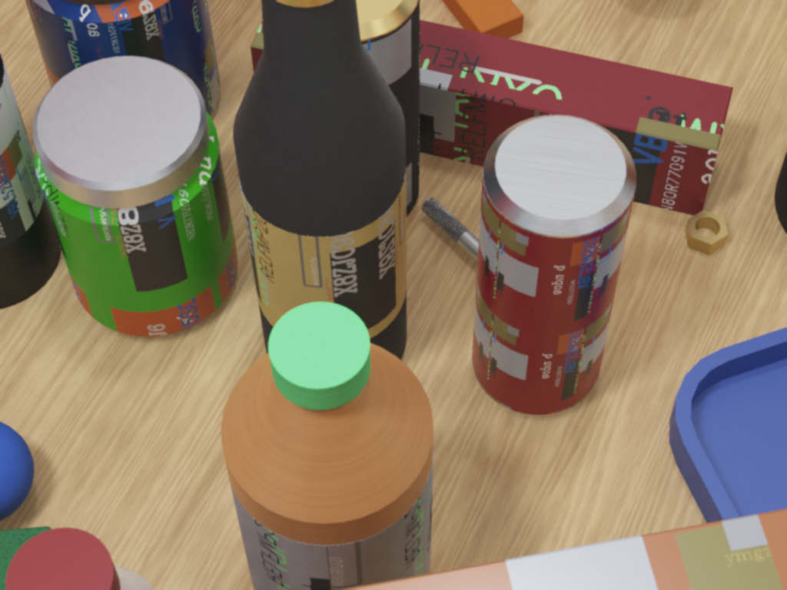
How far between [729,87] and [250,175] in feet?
0.784

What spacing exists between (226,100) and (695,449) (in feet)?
0.905

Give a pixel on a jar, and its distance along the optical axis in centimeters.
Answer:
[137,194], 58.0 centimeters

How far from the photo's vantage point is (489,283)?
0.577 meters

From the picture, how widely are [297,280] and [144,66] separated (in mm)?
107

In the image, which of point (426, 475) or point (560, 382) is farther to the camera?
point (560, 382)

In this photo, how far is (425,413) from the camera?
0.505 m

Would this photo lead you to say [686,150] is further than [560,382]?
Yes

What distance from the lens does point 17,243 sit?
644 millimetres

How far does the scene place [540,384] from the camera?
0.614m

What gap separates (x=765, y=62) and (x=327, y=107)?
309mm

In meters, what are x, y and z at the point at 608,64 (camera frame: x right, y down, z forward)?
(0.093, -0.100, 0.679)

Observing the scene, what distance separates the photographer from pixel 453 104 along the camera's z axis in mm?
680

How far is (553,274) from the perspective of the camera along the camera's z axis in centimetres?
55.0

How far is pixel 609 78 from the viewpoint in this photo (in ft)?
2.214

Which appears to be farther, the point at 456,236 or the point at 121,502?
the point at 456,236

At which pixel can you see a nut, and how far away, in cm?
(709,223), 68.7 cm

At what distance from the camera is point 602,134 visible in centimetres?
54.9

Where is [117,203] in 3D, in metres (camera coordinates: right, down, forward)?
(-0.102, -0.034, 0.583)
